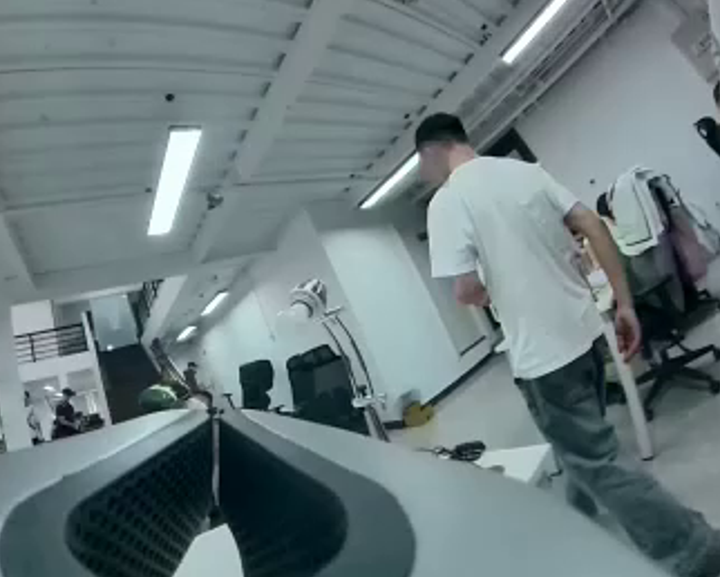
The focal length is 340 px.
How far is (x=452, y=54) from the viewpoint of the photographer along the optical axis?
2.926 m

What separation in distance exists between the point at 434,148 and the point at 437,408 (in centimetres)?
358.5

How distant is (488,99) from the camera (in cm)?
388.2

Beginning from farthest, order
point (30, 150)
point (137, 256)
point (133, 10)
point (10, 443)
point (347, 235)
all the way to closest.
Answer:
1. point (347, 235)
2. point (137, 256)
3. point (10, 443)
4. point (30, 150)
5. point (133, 10)

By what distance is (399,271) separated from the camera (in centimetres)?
481.0

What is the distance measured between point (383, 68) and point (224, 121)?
1.430 metres

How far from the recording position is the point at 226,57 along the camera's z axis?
67.09 inches

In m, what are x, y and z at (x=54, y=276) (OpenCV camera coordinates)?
(-3.134, -0.031, 2.582)

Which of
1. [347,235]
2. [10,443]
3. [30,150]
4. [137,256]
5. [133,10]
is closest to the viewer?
[133,10]

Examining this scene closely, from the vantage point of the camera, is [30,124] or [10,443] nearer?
[30,124]

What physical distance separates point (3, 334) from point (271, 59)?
3582mm

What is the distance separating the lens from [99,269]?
9.743 ft

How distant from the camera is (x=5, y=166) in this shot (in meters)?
1.287

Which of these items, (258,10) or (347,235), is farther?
(347,235)

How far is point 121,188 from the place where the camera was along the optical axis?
2.203 meters

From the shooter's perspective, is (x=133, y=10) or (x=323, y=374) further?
(x=323, y=374)

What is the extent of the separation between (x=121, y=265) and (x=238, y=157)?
1959 mm

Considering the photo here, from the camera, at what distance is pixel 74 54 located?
1.064 meters

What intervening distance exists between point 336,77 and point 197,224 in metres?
2.149

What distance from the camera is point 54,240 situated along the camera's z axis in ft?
7.273

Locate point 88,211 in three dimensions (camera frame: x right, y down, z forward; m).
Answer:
(-2.244, -0.624, 2.168)

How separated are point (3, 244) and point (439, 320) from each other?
515.4 centimetres

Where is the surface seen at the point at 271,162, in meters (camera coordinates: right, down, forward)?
(-0.791, -1.213, 3.048)
